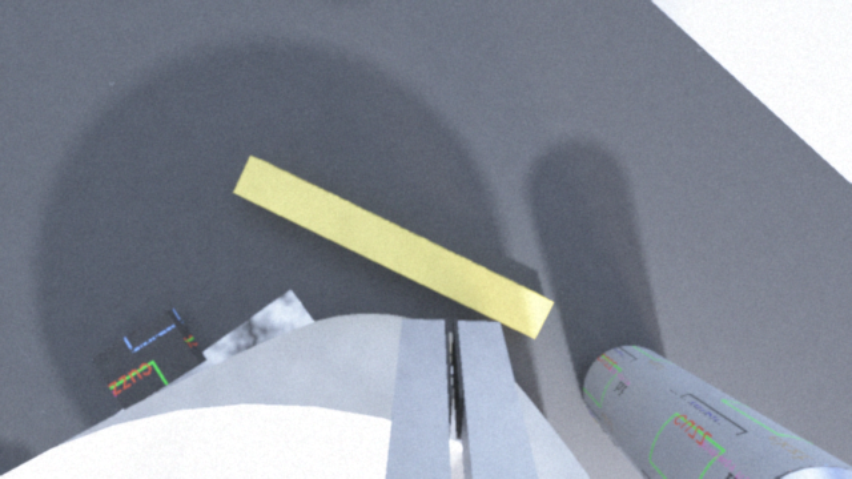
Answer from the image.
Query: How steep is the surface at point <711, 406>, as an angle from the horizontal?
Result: 90°.
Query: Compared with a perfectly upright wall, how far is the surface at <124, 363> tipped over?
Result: 90°.
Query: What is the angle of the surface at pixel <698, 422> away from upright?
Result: 0°.
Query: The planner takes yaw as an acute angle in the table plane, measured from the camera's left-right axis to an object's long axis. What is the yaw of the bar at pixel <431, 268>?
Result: 26°.
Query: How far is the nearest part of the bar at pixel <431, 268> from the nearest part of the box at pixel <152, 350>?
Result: 8.2 cm.
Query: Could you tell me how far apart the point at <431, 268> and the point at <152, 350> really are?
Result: 17.1 cm.
